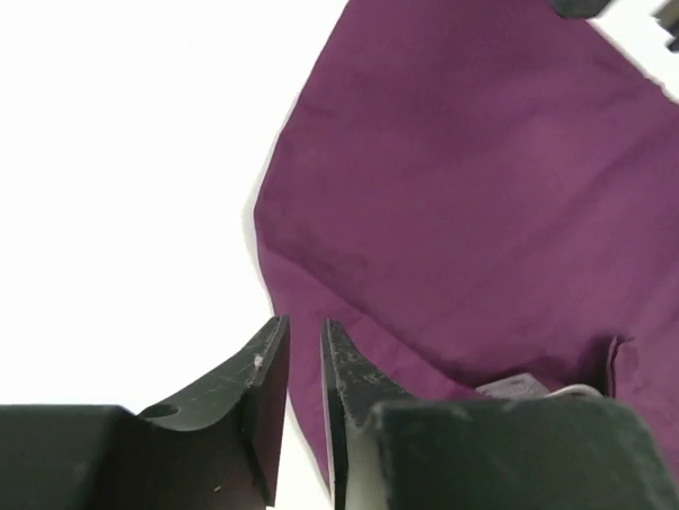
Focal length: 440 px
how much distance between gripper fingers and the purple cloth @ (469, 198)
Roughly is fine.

17 cm

